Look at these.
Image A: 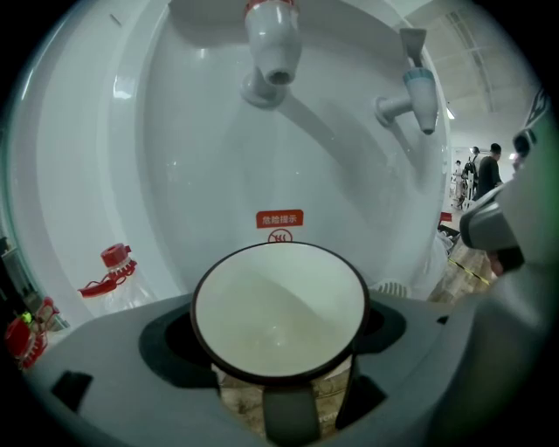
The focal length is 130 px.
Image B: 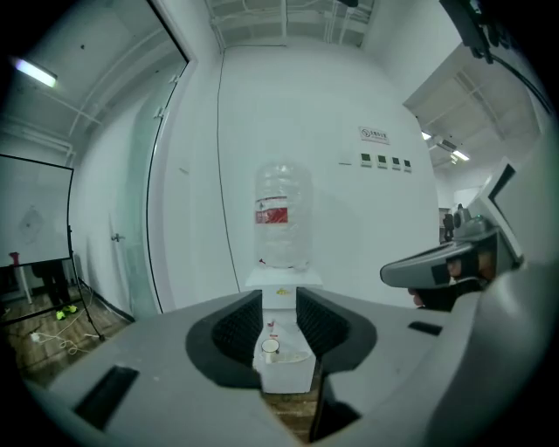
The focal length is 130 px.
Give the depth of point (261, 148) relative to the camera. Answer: Seen from the camera, point (261, 148) lies at a depth of 695 millimeters.
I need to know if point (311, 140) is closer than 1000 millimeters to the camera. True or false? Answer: True
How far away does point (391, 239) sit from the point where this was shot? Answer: Point (391, 239) is at a depth of 683 millimeters.
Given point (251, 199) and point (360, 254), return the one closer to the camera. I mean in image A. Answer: Of point (251, 199) and point (360, 254), nearest the camera position is point (251, 199).
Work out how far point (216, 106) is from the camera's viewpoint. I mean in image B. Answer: The z-distance from the camera to point (216, 106) is 684 millimeters.
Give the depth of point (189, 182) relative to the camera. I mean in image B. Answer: The estimated depth of point (189, 182) from the camera is 667 millimeters.
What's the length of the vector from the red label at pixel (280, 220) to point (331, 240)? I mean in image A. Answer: The direct distance between the red label at pixel (280, 220) and point (331, 240) works out to 45 millimeters.
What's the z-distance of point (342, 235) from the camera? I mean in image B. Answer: The camera depth at point (342, 235) is 693 millimeters.
